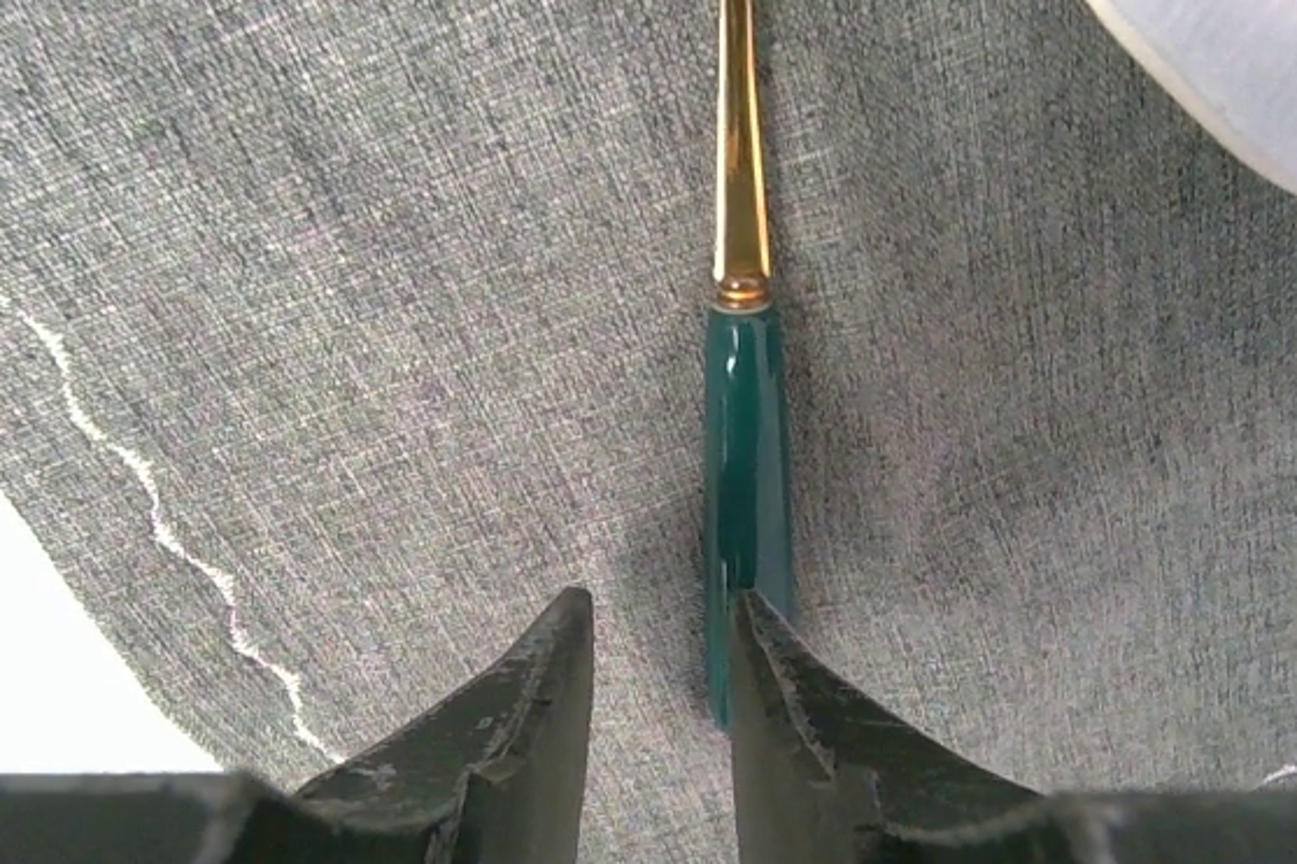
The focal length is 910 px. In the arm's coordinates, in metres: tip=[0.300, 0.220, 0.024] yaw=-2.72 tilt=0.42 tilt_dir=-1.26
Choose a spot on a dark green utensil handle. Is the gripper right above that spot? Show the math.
Dark green utensil handle: at (746, 469)
Where the gripper would land: (652, 558)
Gap right in the picture ≈ 0.016 m
Gap up in the picture ≈ 0.020 m
Picture right, in the arm's axes = (cos(yaw), sin(yaw)) = (cos(-2.72), sin(-2.72)) = (-0.912, -0.409)
Picture up, in the arm's axes = (-sin(yaw), cos(yaw)) = (0.409, -0.912)
Move = gap right · picture right + gap up · picture up = 0.016 · (-0.912, -0.409) + 0.020 · (0.409, -0.912) = (-0.006, -0.025) m
New position = tip + move = (0.300, 0.220) + (-0.006, -0.025) = (0.294, 0.195) m
Distance to move = √((-0.006)² + (-0.025)²) = 0.026 m
Lined up (within 0.02 m)? 0.026 ≥ 0.02, so no
